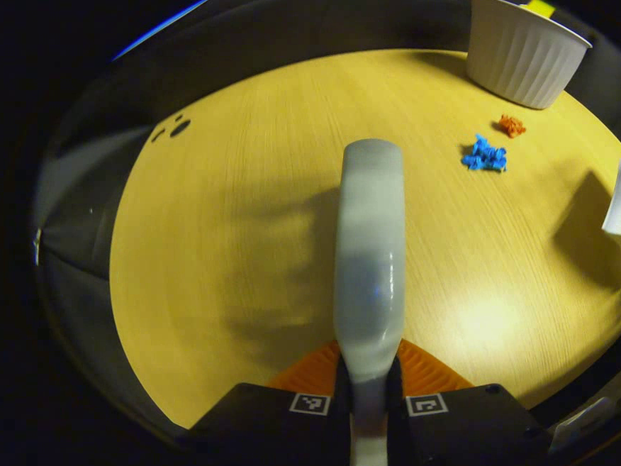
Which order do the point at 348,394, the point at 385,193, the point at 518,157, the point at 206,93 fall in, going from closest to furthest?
1. the point at 348,394
2. the point at 385,193
3. the point at 518,157
4. the point at 206,93

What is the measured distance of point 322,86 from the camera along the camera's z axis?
0.993ft

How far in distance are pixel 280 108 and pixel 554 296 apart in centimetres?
44.9

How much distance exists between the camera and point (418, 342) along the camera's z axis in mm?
150

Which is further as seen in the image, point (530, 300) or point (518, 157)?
point (518, 157)

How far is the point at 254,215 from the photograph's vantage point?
235 mm

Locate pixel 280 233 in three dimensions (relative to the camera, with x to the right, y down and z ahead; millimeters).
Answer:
(-30, 1, 219)

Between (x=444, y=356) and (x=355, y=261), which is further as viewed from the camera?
(x=444, y=356)

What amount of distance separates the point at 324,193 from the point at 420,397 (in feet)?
0.669

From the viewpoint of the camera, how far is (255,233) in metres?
0.227

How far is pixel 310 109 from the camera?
0.928ft

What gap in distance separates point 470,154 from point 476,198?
0.066 m

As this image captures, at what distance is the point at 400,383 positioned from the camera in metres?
0.074

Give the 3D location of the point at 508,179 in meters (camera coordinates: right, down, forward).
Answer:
(0.213, -0.072, 0.173)

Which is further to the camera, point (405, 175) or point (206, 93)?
point (206, 93)

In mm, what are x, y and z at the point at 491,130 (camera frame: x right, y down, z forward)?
(226, -161, 198)

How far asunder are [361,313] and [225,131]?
1.170 ft

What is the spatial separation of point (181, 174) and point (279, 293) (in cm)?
26.5

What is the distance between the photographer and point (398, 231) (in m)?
0.102

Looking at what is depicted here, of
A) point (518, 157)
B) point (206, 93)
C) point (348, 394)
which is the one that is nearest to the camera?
point (348, 394)

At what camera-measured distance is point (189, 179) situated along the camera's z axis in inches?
11.64

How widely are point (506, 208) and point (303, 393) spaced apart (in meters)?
0.244

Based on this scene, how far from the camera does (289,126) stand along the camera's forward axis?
27.8 cm
